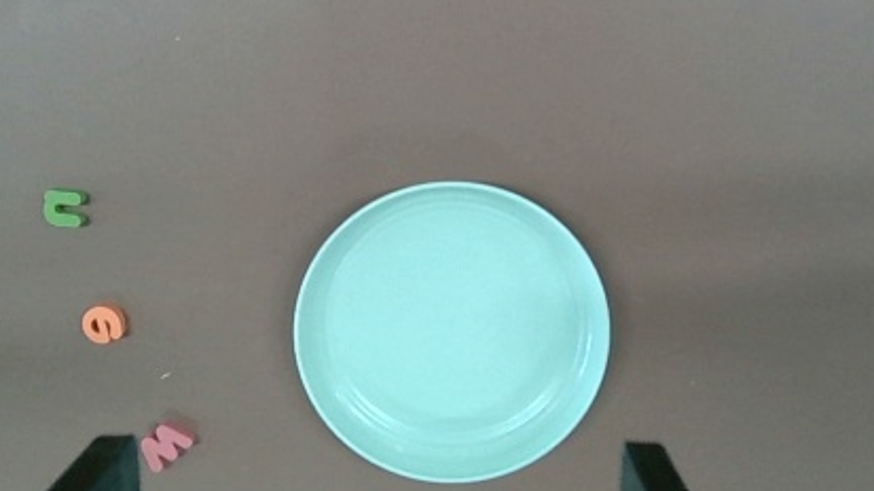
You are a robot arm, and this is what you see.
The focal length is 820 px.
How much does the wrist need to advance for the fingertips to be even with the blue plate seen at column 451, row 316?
14.3 inches

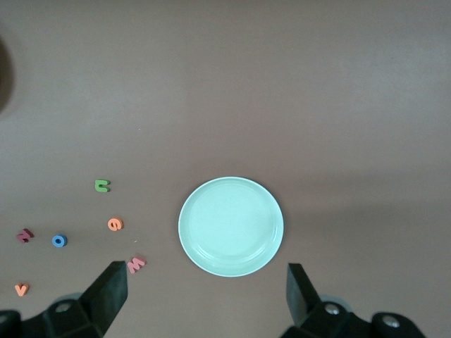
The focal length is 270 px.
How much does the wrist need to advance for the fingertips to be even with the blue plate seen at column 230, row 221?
14.3 inches

